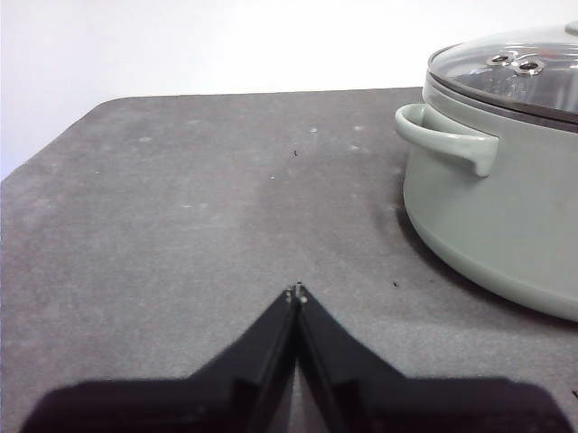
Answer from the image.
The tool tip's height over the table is 0.117m.
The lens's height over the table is 0.211m.
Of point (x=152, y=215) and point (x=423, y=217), point (x=152, y=215) is lower.
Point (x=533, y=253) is 0.059m above the table.
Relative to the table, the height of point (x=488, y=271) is 0.032m.
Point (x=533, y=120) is 0.132m above the table.
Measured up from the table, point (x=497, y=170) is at 0.101m.
